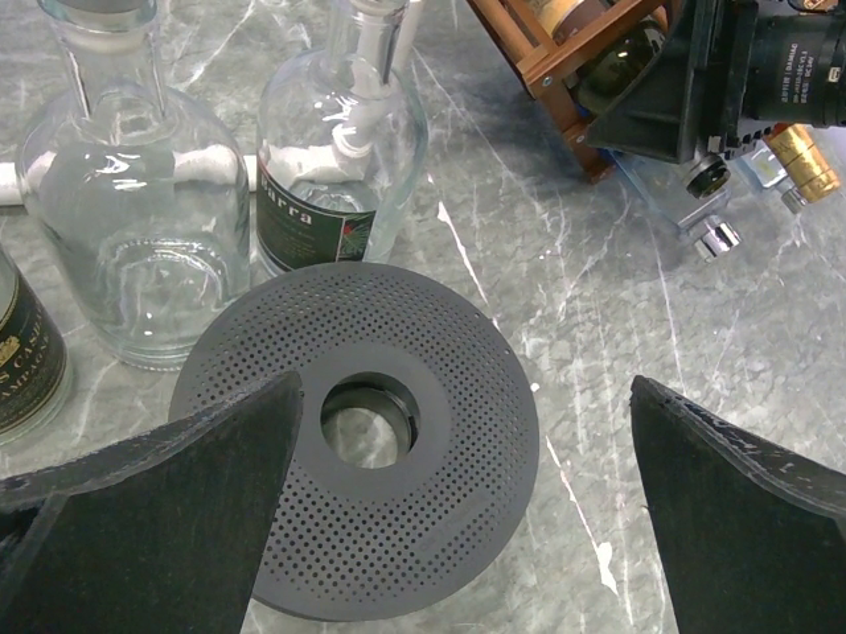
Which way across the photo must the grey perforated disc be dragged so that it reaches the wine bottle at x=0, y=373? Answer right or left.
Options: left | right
left
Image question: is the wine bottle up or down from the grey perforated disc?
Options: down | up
up
